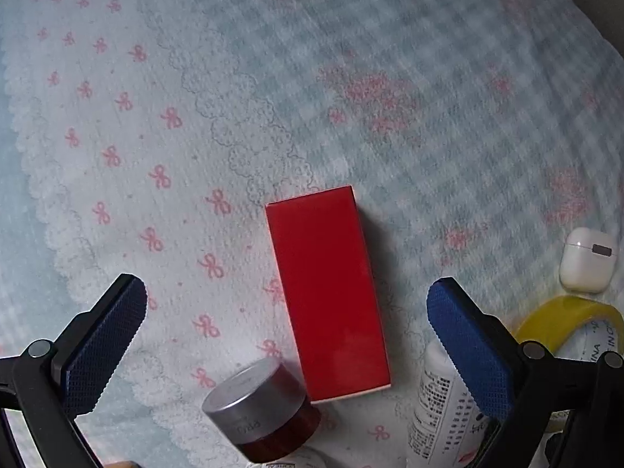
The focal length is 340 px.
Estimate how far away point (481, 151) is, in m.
0.195
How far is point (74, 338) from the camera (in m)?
0.071
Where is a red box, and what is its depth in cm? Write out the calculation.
Position in the image: (316, 235)
Endpoints: (287, 304), (373, 285)
Apparent size = sqrt((373 - 287)^2 + (304 - 285)^2) = 88 px
Physical size ≈ 4.3 cm
Depth = focal length * physical size / apparent size = 340 * 4.3 / 88 = 16.6 cm
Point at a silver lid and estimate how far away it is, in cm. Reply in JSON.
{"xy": [259, 399], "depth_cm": 14.0}
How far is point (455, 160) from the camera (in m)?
0.196
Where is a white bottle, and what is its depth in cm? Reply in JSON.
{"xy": [446, 423], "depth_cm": 13.7}
